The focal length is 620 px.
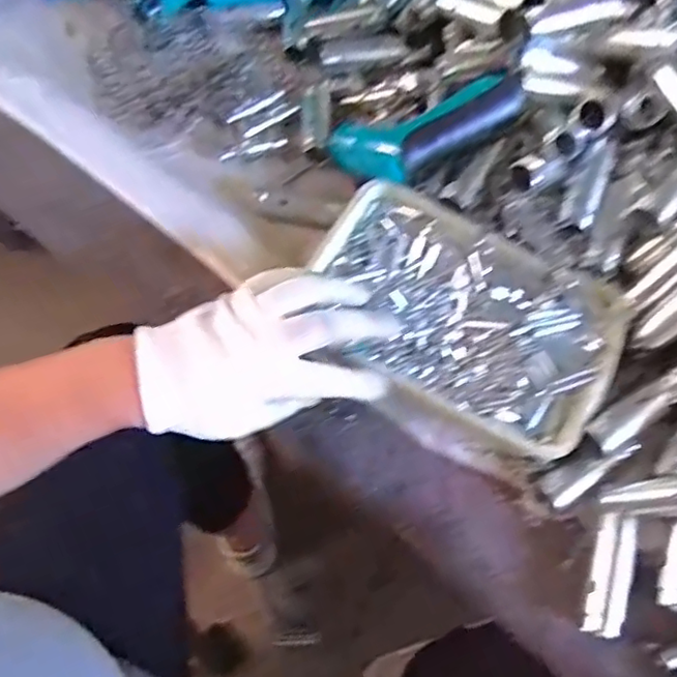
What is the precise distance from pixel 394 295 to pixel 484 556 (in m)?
0.180

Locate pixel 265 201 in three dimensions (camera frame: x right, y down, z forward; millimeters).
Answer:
(-57, -106, 478)

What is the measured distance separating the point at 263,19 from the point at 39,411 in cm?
40.1

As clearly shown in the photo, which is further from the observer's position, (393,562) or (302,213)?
(393,562)

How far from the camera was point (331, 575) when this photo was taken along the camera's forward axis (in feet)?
3.015

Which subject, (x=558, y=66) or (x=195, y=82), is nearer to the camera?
(x=558, y=66)

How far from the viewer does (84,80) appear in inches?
20.84

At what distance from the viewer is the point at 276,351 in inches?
14.26

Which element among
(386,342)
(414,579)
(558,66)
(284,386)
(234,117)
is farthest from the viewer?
(414,579)

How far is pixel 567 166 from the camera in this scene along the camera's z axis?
43.0cm

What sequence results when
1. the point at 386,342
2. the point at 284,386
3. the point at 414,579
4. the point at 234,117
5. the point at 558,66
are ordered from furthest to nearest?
1. the point at 414,579
2. the point at 234,117
3. the point at 558,66
4. the point at 386,342
5. the point at 284,386

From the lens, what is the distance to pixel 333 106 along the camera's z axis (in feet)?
1.771

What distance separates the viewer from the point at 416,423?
41.4cm

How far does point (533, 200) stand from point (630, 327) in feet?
0.364

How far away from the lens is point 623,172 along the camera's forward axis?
0.444 m

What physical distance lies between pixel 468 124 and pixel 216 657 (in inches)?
31.59

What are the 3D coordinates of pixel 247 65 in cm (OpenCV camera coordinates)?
(-7.9, -23.8, 53.7)

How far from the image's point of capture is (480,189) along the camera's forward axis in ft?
1.470

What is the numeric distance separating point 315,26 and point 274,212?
0.651 feet

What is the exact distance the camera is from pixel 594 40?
47.3 cm

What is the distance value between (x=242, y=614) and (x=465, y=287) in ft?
2.265

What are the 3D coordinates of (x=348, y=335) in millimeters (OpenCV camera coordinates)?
(6, -2, 371)

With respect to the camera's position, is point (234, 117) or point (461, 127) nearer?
point (461, 127)
